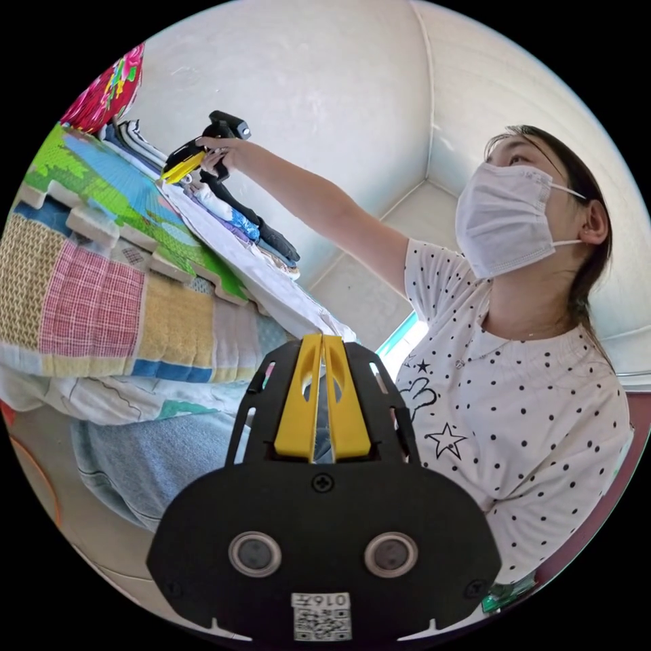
From the viewpoint of this shot, is pixel (376, 346) under 400 centimeters away? -> Yes.
How do pixel (343, 475) and pixel (295, 410) compare, which is closer to the camera? -> Pixel (343, 475) is nearer.
How far back is pixel (394, 310) relative to pixel (367, 429), as seen by the camera? Use cm. -> 193 centimeters farther.
Give the depth of pixel (357, 296) relative to the camera. Use cm. -> It's roughly 213 centimeters from the lens.
is the camera less than 90 centimeters away from pixel (342, 285) -> No.
What is the distance between pixel (357, 296) and pixel (343, 475), measured point to point? Use cm. -> My estimate is 216 centimeters.
